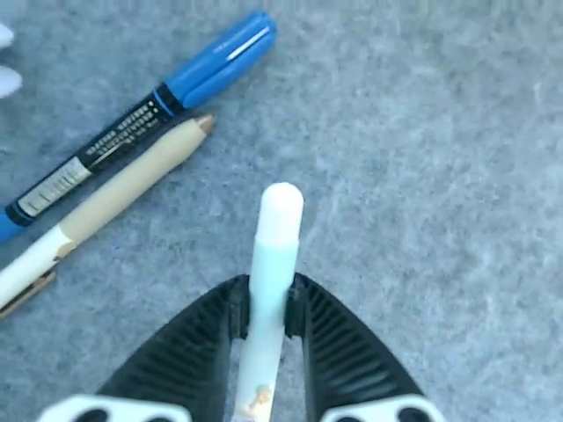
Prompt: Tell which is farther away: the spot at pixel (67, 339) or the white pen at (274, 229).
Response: The spot at pixel (67, 339) is deeper.

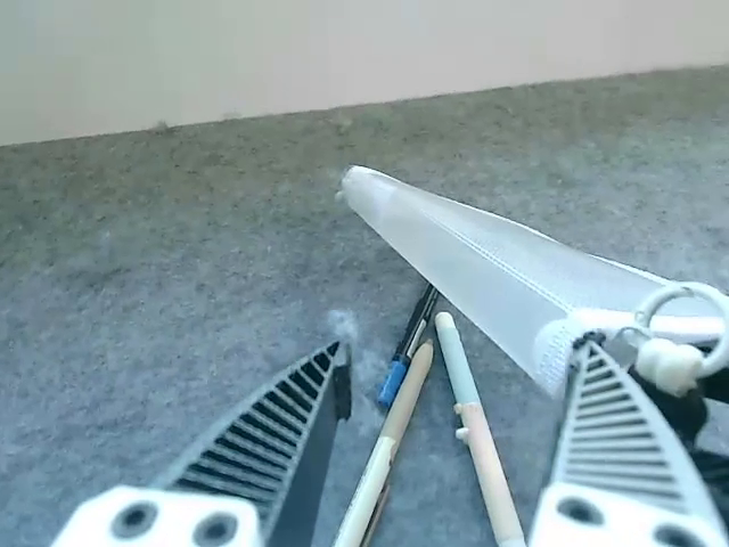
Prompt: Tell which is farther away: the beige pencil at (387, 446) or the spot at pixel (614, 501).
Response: The beige pencil at (387, 446) is deeper.

